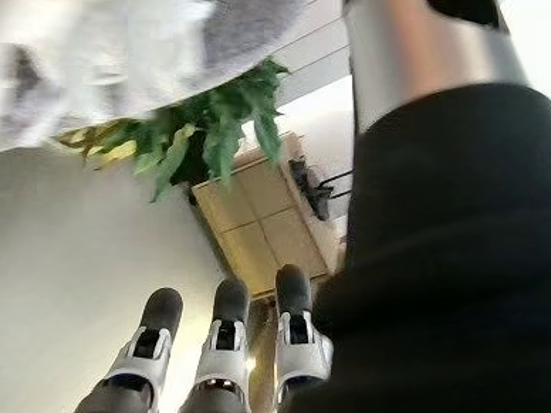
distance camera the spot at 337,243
154.3 cm
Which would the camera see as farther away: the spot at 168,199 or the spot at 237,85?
the spot at 168,199
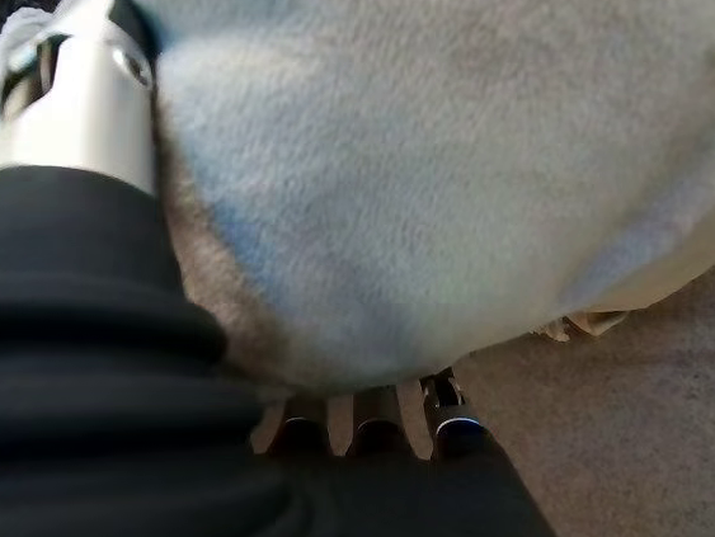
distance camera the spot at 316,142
7.7 cm
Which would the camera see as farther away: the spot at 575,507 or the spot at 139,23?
the spot at 575,507
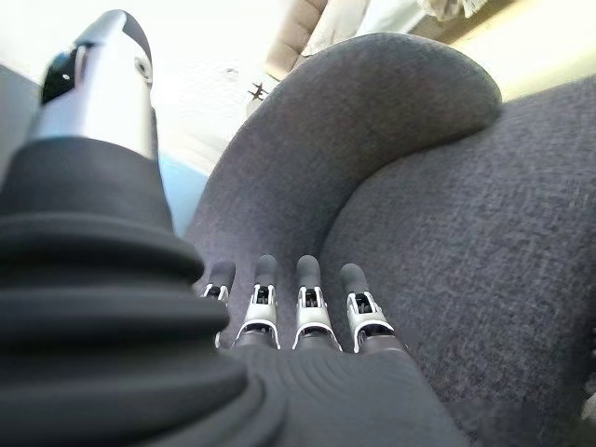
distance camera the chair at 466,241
36.2 cm
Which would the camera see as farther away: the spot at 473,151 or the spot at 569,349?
the spot at 473,151
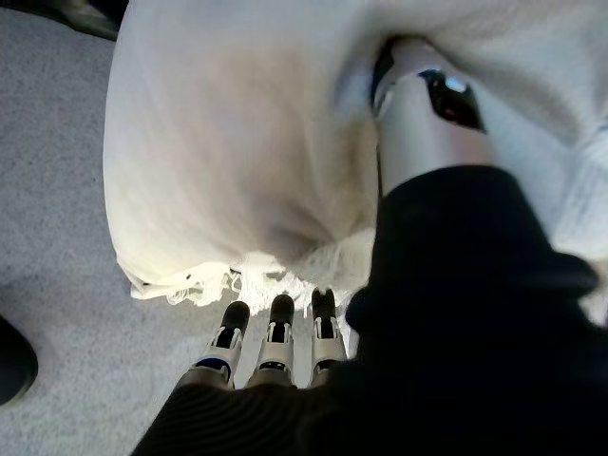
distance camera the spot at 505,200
5.6 cm
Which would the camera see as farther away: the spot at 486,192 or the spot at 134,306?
the spot at 134,306
